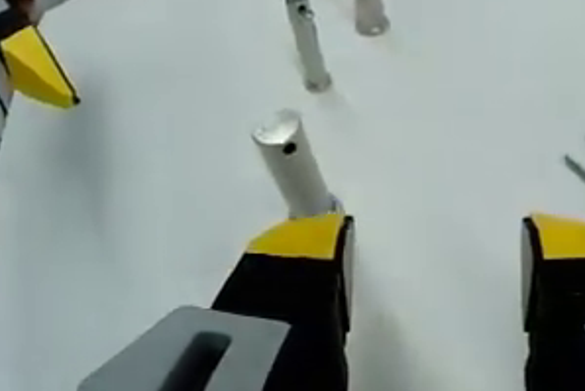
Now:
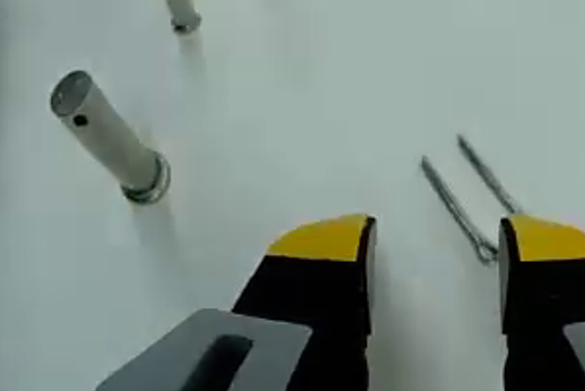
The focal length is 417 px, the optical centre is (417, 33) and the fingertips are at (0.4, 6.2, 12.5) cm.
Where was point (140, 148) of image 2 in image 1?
[321, 183]
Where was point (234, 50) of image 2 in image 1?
[377, 97]
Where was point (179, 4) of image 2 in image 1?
[315, 64]
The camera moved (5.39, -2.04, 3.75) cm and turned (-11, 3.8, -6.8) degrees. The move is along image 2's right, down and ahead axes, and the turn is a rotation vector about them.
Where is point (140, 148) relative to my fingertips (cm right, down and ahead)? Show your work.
In image 1: (321, 183)
Lens distortion: too large to triangulate
Depth ~ 13.9 cm
Right of the camera ~ -11.4 cm
Down from the camera ~ 4.7 cm
From the fingertips = (right, down, depth) - fingertips = (-11.4, 4.7, 13.9) - (0.4, 6.2, 12.5) = (-11.8, -1.5, 1.4) cm
Between the fingers? no
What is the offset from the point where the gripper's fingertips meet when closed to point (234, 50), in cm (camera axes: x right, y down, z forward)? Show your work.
In image 1: (377, 97)
Lens distortion: too large to triangulate
Depth ~ 20.3 cm
Right of the camera ~ -9.5 cm
Down from the camera ~ 0.9 cm
From the fingertips = (right, down, depth) - fingertips = (-9.5, 0.9, 20.3) - (0.4, 6.2, 12.5) = (-9.9, -5.3, 7.8) cm
Between the fingers? no
